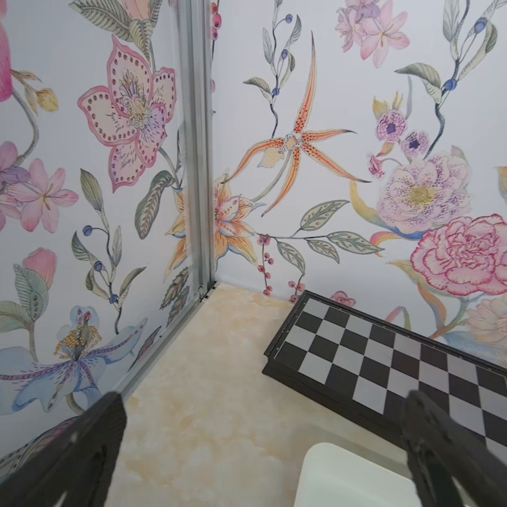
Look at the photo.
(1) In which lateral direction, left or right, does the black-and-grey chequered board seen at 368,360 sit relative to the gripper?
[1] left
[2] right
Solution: [2]
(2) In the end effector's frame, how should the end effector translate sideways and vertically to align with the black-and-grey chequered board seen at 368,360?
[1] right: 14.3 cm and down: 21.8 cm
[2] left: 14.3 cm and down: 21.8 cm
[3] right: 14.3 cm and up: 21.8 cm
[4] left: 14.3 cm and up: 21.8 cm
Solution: [1]
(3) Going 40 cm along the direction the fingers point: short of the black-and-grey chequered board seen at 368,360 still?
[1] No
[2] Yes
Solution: [1]
